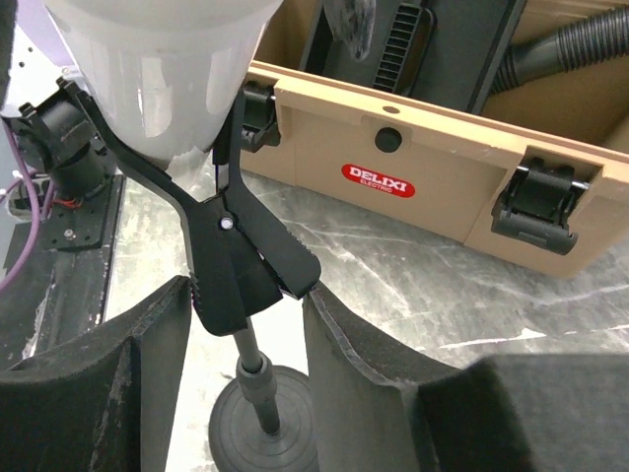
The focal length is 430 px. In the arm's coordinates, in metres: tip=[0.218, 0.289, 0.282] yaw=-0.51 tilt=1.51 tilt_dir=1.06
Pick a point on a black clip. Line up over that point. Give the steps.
Black clip: pixel (541, 193)
Spot straight below the gripper: (244, 287)
Gap right in the picture ≈ 0.212 m
Gap up in the picture ≈ 0.144 m
Picture right, in the arm's axes = (cos(yaw), sin(yaw)) = (cos(-0.51), sin(-0.51)) = (0.873, -0.488)
Picture up, in the arm's axes = (-sin(yaw), cos(yaw)) = (0.488, 0.873)
Move = gap right × picture right + gap up × picture up = 0.212 × (0.873, -0.488) + 0.144 × (0.488, 0.873) = (0.255, 0.022) m
Target = tip + move = (0.218, 0.289) + (0.255, 0.022) = (0.473, 0.311) m
Length of the move = √(0.255² + 0.022²) = 0.256 m
Lined up to begin with (within 0.02 m)? 0.256 ≥ 0.02, so no
